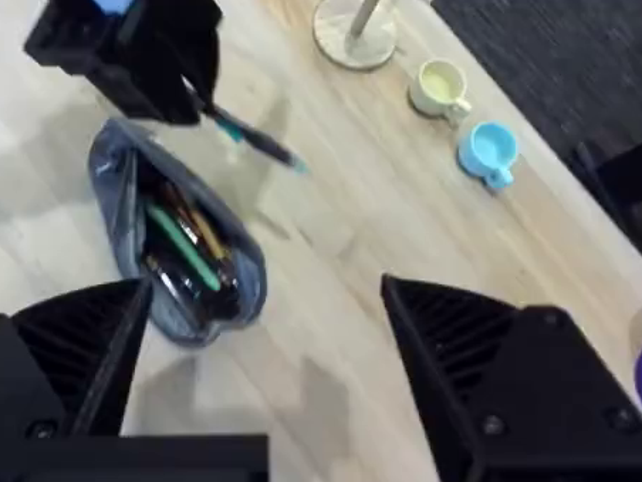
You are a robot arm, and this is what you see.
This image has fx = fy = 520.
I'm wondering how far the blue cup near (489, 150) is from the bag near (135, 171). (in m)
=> 0.387m
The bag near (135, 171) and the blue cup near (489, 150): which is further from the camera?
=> the blue cup
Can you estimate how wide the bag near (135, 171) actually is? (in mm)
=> 101mm
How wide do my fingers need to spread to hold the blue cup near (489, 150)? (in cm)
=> 5.5cm
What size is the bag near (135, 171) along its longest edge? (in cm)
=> 22.0cm
